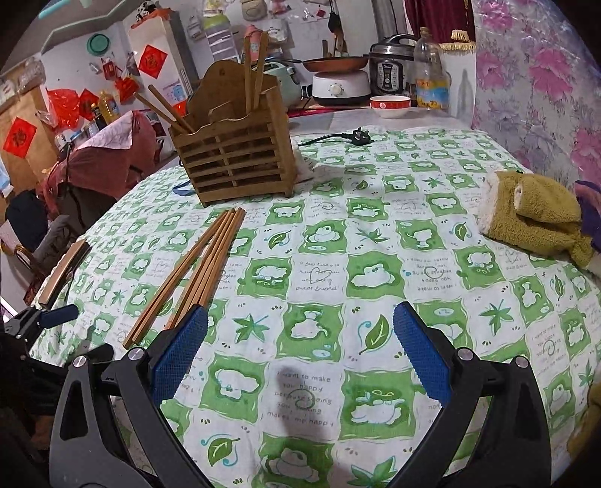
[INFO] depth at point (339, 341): 0.14 m
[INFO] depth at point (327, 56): 1.72 m
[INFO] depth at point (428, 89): 0.49 m
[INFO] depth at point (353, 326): 0.14 m
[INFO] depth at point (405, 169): 0.29 m
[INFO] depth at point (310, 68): 0.66 m
